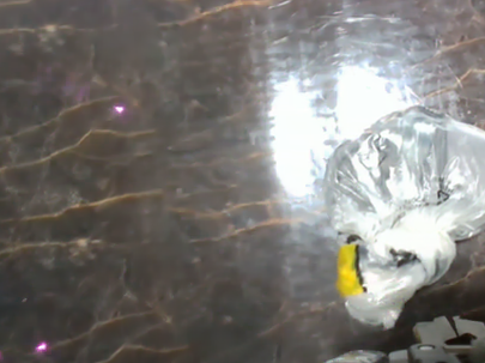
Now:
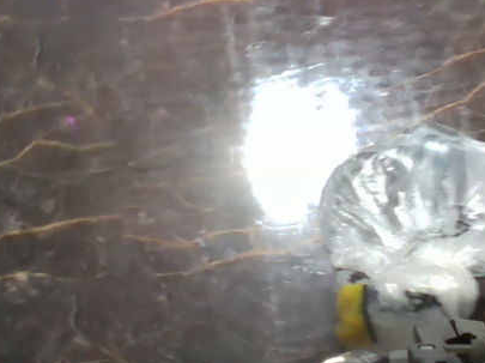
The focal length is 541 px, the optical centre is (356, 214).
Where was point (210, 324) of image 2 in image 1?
[236, 281]
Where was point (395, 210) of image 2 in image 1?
[386, 182]
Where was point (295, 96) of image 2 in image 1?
[305, 87]
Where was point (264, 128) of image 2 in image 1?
[278, 115]
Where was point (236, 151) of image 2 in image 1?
[256, 135]
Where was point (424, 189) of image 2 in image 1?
[411, 164]
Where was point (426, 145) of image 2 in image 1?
[415, 126]
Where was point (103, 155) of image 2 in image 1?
[146, 140]
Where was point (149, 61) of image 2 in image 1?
[182, 60]
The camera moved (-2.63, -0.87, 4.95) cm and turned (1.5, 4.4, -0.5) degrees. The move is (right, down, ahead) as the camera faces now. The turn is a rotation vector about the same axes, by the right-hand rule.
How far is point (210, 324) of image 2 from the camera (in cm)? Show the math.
Same point in image 1: (236, 281)
Lens distortion: small
Without the rotation = (236, 281) rotated by (-1.5, -4.4, 0.5) degrees = (190, 296)
Shift in y = 296 − 324 = -28 px
Pixels from centre = 296 − 214 = 82 px
Depth = (focal length × move down − pixels from centre × move ahead) / shift = (541 × (-0.87) − 82 × 4.95) / (-28) = (-470.67 − 405.9) / (-28) = -876.57 / (-28) = 31.3 cm
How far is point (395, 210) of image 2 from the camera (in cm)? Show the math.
Same point in image 1: (386, 182)
Lens distortion: small
Without the rotation = (386, 182) rotated by (-1.5, -4.4, 0.5) degrees = (345, 196)
Shift in x = 345 − 395 = -50 px
Pixels from centre = 345 − 356 = -11 px
Depth = (focal length × move right − pixels from centre × move ahead) / shift = (541 × (-2.63) − (-11) × 4.95) / (-50) = (-1422.83 − (-54.45)) / (-50) = -1368.38 / (-50) = 27.4 cm
